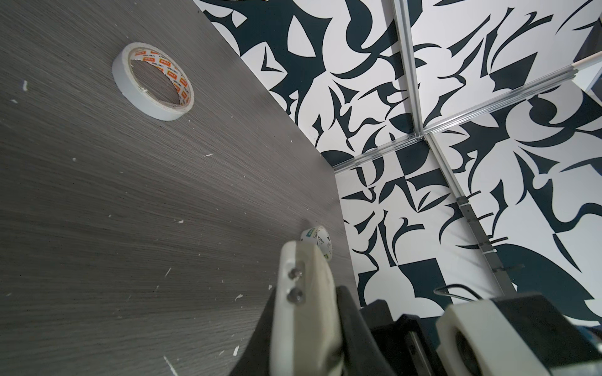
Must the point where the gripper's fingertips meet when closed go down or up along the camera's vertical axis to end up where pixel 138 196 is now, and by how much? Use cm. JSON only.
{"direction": "up", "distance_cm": 3.3}

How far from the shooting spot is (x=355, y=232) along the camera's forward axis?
0.930m

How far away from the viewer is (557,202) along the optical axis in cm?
65.9

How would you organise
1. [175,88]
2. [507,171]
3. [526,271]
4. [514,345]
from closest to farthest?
[514,345] < [175,88] < [526,271] < [507,171]

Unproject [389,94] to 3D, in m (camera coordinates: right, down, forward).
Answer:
(0.294, -0.291, 0.768)

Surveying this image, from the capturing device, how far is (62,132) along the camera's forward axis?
19.8cm

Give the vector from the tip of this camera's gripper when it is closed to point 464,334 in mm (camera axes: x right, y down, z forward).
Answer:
(71, 14, 1)

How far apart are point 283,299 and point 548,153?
1060 millimetres

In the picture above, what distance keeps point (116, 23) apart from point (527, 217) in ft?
3.564

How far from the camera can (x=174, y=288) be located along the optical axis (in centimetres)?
24.1

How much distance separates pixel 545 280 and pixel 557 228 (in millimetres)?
155

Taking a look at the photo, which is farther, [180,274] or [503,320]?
[180,274]

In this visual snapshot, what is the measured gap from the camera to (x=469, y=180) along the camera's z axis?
0.797 m

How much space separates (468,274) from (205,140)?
0.859 metres

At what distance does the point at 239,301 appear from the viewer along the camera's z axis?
31.2 cm

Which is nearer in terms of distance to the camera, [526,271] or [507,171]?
[526,271]

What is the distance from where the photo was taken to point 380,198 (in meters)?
0.936

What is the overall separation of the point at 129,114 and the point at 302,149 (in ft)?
1.734

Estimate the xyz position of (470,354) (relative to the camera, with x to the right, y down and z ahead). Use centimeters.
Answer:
(7.3, 7.4, 9.5)

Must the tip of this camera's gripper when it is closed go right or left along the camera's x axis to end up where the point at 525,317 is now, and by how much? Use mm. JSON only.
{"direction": "right", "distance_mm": 93}

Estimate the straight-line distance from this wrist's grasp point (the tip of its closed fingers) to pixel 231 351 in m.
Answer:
0.263

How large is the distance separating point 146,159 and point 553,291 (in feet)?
3.284

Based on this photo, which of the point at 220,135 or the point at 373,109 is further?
the point at 373,109

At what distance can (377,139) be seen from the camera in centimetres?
96.6

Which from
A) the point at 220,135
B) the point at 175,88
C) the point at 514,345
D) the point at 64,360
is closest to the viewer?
the point at 514,345

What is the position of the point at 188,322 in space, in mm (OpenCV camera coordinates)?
(-139, 154, 242)

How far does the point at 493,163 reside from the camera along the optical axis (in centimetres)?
78.2
